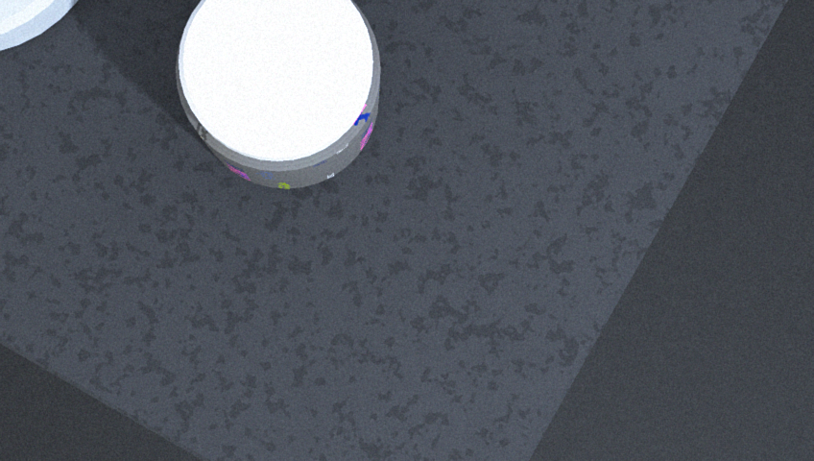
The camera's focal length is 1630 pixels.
Prompt: Of the spot at pixel [802, 297] and the jar near [280, 85], which one is farther from the camera?
Response: the spot at pixel [802, 297]

Prompt: At what distance from the camera does the spot at pixel [651, 254] appear? Round it.
Response: roughly 137 centimetres

Prompt: Calculate the distance from the spot at pixel [651, 254] to the jar near [280, 85]. Round it.
Response: roughly 80 centimetres

Prompt: What depth does the camera see the spot at pixel [731, 169] at? Round it.
Response: roughly 137 centimetres

Prompt: What's the depth of the spot at pixel [185, 61] in this frame? Round it.
Response: roughly 62 centimetres

Prompt: What's the z-distance of the spot at pixel [232, 55] from the camera? Round it.
Response: roughly 62 centimetres

Prompt: Can you tell how far the spot at pixel [260, 25] is from the camera? Round it.
Response: roughly 62 centimetres

